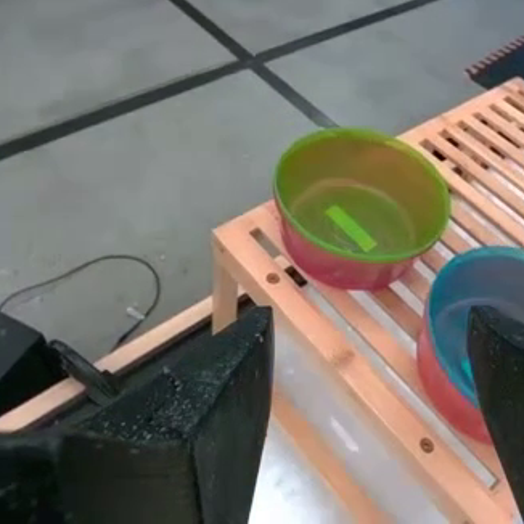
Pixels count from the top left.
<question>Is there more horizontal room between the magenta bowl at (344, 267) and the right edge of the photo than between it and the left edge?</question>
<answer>no</answer>
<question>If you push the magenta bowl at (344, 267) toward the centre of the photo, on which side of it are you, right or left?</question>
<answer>right</answer>
